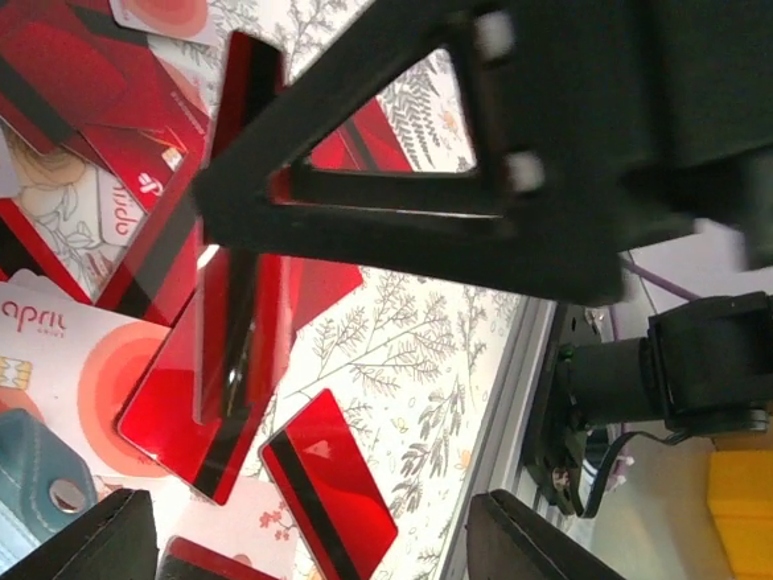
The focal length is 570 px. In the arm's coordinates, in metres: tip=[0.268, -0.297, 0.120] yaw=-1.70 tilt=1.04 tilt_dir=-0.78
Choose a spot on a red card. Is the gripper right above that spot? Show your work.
Red card: pixel (315, 461)
Going straight down, the gripper lands at: (49, 516)
Offset right in the image ≈ 0.114 m
Offset up in the image ≈ 0.022 m
Image right, in the arm's axes = (cos(yaw), sin(yaw)) = (cos(-1.70), sin(-1.70)) = (-0.129, -0.992)
Image up, in the arm's axes = (-sin(yaw), cos(yaw)) = (0.992, -0.129)
Move = offset right × image right + offset up × image up = 0.114 × (-0.129, -0.992) + 0.022 × (0.992, -0.129) = (0.007, -0.116) m
Target = tip + move = (0.268, -0.297) + (0.007, -0.116) = (0.275, -0.413) m
Length of the move = √(0.007² + (-0.116)²) = 0.116 m
Lined up (within 0.02 m)? 0.116 ≥ 0.02, so no
